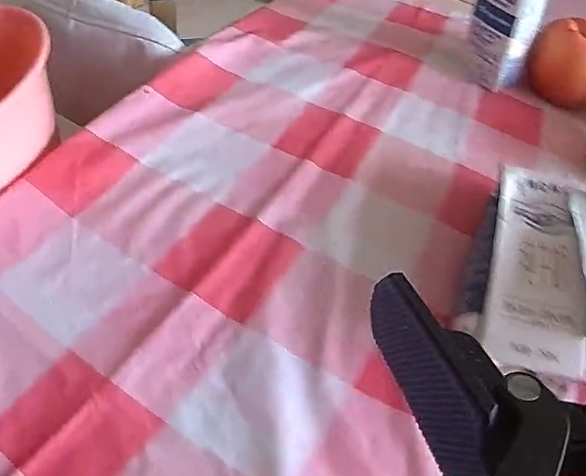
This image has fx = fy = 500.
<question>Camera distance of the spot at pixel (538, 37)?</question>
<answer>0.361m.</answer>
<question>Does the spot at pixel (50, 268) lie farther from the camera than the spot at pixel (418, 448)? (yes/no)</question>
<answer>Yes.</answer>
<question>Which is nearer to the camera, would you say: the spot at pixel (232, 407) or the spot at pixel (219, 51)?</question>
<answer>The spot at pixel (232, 407).</answer>
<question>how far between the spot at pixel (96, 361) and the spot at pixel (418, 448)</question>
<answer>0.143m.</answer>
